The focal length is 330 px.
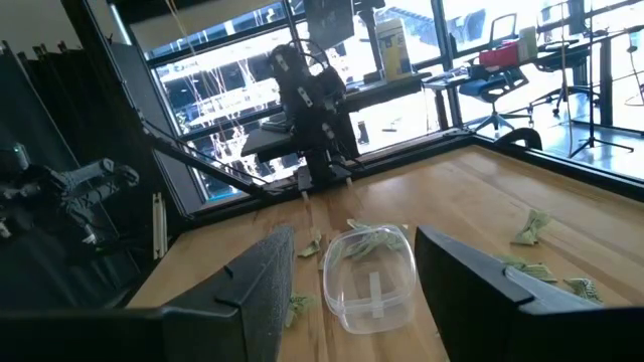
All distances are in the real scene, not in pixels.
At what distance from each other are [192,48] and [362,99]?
2.516m

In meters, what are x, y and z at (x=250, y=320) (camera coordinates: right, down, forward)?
(-0.015, 0.027, 0.065)

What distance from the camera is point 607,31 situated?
241.1 cm

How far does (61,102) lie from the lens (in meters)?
1.958

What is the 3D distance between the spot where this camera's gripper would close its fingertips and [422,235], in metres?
0.021

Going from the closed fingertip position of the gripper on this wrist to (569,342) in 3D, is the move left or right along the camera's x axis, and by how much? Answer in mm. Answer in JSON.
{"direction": "right", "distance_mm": 25}

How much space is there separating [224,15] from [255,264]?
3.467 meters

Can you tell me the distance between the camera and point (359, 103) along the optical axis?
1240 millimetres

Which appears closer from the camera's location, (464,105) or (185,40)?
(185,40)

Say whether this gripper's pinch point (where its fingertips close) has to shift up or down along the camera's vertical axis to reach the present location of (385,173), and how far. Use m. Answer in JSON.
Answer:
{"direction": "up", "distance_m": 0.039}

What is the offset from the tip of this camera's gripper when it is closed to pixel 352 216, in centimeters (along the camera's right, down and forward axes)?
(3.7, 4.3, 47.2)

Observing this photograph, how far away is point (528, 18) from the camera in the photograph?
2997 millimetres

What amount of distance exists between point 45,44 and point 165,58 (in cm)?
114.7

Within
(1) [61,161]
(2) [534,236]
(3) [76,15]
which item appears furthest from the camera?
(1) [61,161]

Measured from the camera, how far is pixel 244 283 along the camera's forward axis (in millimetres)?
67

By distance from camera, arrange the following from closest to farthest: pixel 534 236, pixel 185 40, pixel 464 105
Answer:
pixel 534 236
pixel 185 40
pixel 464 105

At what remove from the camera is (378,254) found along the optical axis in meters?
0.443

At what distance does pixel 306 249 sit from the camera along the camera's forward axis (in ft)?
1.666

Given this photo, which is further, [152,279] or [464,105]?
[464,105]

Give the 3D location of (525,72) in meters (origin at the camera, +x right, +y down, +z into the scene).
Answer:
(1.739, -0.954, 2.812)

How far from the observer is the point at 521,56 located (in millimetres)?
2286

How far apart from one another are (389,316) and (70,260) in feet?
2.624

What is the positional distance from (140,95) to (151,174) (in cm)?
238.3

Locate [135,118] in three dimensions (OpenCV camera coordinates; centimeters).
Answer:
(-40.1, -13.5, 68.0)

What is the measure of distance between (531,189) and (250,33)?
3.153 metres

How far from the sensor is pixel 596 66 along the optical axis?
8.561 feet

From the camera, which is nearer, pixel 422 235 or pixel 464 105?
pixel 422 235
